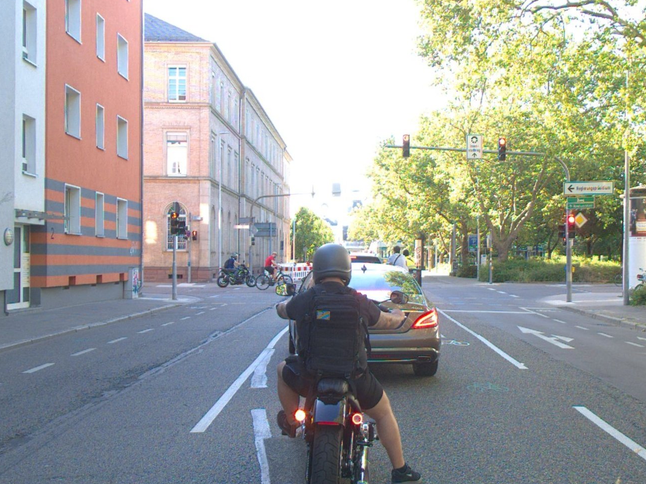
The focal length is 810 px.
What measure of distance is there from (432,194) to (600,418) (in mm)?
62166

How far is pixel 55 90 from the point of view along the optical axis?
22986mm

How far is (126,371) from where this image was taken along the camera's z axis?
38.2ft

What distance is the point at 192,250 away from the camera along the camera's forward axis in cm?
4864

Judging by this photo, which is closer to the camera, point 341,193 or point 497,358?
point 497,358

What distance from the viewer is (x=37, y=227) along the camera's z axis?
883 inches

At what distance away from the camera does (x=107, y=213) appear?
1083 inches

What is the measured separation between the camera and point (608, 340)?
52.2 feet

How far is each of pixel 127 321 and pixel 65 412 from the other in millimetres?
12433

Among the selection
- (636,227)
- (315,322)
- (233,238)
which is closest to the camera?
(315,322)

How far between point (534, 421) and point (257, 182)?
208 feet

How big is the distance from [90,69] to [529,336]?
1644 cm

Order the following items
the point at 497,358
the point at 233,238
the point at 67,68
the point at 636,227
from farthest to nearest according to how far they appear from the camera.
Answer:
the point at 233,238, the point at 636,227, the point at 67,68, the point at 497,358

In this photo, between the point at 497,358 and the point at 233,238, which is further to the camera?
the point at 233,238

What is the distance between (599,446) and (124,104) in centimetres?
2552

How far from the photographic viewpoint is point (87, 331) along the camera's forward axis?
1812 cm

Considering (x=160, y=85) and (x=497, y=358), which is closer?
(x=497, y=358)

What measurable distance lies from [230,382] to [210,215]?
39493 mm

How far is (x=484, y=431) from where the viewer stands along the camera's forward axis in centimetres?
724

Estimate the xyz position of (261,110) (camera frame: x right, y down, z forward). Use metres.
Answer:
(-5.16, -10.56, 68.74)

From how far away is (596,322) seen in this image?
68.9ft

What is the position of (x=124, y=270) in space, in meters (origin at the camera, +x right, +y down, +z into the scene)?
(-7.06, 0.97, 29.33)

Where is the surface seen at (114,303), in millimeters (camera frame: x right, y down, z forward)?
(-6616, 1866, 26114)
